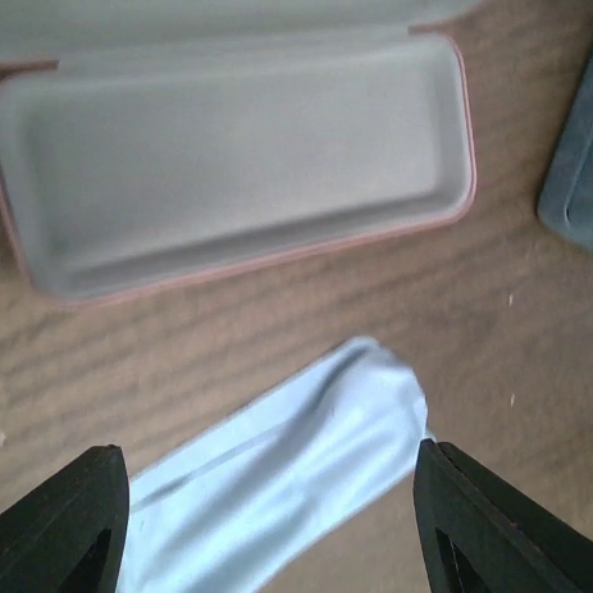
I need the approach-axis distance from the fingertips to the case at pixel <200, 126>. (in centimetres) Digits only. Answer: 10.8
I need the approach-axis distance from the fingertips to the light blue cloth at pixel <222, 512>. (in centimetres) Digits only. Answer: 6.6
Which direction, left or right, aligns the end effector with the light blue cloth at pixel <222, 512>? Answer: left
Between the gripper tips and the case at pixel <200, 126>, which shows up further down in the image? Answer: the gripper tips
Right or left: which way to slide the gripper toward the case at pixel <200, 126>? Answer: left
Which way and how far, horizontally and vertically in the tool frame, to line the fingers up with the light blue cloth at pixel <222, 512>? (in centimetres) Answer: 1.9 left; 8.6 down
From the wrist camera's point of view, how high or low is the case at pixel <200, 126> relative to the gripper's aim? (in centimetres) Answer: 5.0 up
